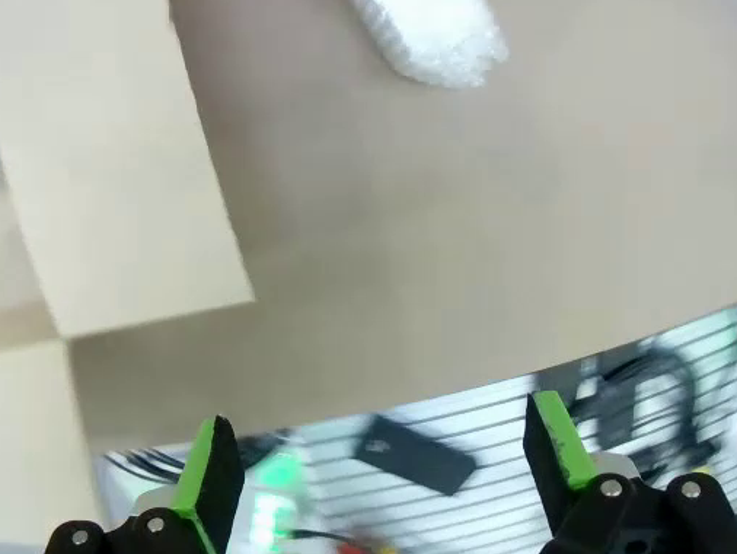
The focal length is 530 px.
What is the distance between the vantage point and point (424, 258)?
1.211 feet

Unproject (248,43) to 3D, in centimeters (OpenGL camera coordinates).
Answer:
(-7.8, 15.4, -31.7)

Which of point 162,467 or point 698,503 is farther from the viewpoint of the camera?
point 162,467

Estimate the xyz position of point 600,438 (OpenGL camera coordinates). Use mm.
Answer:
(290, -200, -594)

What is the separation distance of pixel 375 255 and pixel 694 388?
503mm

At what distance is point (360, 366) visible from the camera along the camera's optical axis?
39.4cm

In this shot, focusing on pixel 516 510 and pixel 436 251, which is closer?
pixel 436 251

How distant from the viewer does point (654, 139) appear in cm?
34.7

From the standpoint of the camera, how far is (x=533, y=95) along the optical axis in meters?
0.335

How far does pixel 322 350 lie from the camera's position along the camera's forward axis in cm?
38.9

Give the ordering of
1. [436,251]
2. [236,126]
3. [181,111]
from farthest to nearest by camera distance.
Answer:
[436,251] > [236,126] > [181,111]

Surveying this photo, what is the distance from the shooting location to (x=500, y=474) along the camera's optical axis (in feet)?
2.020

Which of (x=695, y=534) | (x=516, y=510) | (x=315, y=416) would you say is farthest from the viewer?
(x=516, y=510)

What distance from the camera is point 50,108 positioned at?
21.8cm

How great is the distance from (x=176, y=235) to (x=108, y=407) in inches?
9.56

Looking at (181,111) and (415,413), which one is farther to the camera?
(415,413)

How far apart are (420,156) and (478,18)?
11.4 cm

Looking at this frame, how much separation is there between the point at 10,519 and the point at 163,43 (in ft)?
0.991

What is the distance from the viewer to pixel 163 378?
391mm

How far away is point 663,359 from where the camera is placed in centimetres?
56.7

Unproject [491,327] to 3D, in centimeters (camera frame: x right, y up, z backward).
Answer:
(9.3, -3.8, -38.9)

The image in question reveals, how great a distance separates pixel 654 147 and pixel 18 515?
512 mm

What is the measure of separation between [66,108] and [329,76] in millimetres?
170
